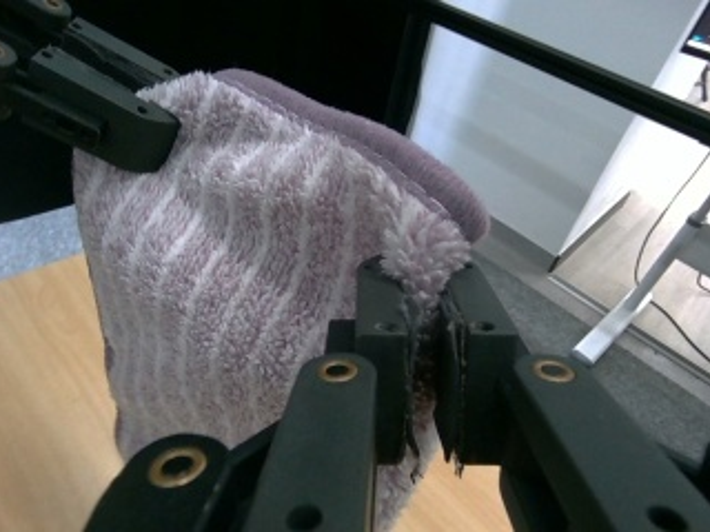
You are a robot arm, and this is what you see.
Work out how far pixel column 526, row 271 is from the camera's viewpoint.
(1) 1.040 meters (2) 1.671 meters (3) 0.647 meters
2
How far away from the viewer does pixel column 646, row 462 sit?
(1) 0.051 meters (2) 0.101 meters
1
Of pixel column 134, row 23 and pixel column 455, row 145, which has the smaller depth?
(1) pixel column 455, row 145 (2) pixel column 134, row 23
2
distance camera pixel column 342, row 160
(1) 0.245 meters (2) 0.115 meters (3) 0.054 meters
2
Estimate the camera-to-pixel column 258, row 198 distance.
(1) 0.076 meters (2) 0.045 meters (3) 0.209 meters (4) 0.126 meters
4
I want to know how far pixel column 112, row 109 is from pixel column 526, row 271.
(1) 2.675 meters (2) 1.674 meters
2
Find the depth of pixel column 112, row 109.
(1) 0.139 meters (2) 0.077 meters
1
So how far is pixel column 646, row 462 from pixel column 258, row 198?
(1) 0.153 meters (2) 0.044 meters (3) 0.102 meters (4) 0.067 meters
3
